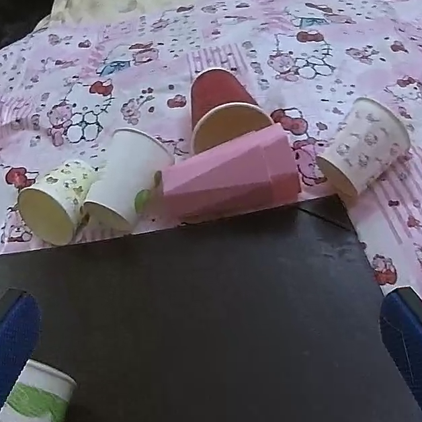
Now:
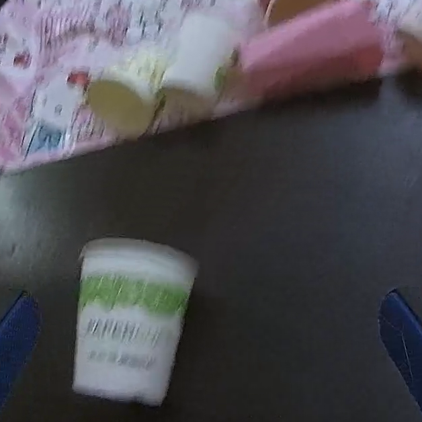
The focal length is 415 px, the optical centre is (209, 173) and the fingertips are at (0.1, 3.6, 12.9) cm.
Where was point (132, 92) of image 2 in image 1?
[59, 204]
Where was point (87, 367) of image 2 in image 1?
out of view
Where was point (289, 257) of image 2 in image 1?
[190, 383]
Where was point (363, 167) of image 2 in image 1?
[268, 299]
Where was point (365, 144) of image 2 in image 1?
[276, 275]
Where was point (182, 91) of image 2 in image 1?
[104, 209]
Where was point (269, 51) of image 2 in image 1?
[188, 179]
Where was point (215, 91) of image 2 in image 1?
[135, 211]
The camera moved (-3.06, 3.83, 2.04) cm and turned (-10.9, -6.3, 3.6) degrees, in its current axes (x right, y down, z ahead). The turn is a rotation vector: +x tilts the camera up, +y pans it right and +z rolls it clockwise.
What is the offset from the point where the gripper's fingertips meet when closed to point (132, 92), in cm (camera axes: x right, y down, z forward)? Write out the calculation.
Same point in image 1: (59, 204)
Lens distortion: too large to triangulate
Depth ≈ 36.4 cm
Right of the camera ≈ -6.9 cm
Down from the camera ≈ -7.3 cm
From the fingertips = (right, down, depth) - fingertips = (-6.9, -7.3, 36.4) - (0.1, 3.6, 12.9) = (-7.0, -10.9, 23.5) cm
Between the fingers? no
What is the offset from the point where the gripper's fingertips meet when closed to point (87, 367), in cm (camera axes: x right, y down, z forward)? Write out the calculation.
Same point in image 1: out of view, so can't triangulate
Depth ≈ 20.4 cm
Right of the camera ≈ -6.7 cm
Down from the camera ≈ 10.7 cm
From the fingertips = (right, down, depth) - fingertips = (-6.7, 10.7, 20.4) - (0.1, 3.6, 12.9) = (-6.8, 7.1, 7.5) cm
Between the fingers? no
